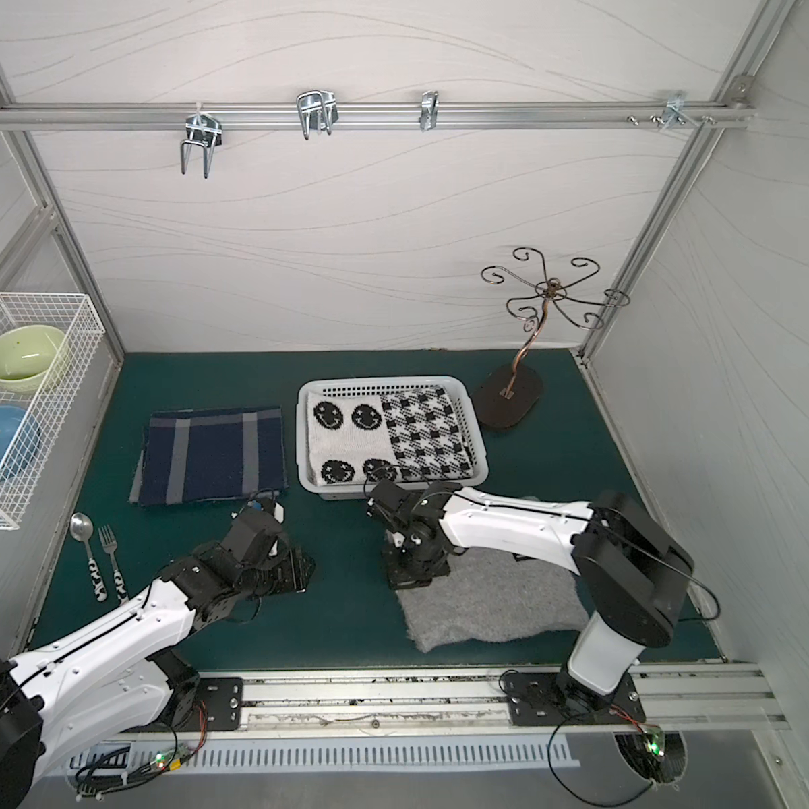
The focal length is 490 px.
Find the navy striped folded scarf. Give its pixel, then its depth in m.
(186, 455), 1.013 m
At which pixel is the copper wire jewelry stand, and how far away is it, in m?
(507, 396), 1.124 m
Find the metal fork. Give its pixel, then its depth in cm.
(108, 541), 91.9 cm
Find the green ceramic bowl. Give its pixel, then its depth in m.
(19, 358), 0.746 m
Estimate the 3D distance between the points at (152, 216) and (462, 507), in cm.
80.6
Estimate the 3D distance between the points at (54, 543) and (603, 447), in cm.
114.8
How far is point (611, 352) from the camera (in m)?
1.195
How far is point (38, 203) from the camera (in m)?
0.922
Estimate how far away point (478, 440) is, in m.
0.944
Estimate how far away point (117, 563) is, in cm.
88.6
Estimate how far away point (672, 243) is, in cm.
97.0
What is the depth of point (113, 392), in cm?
117.3
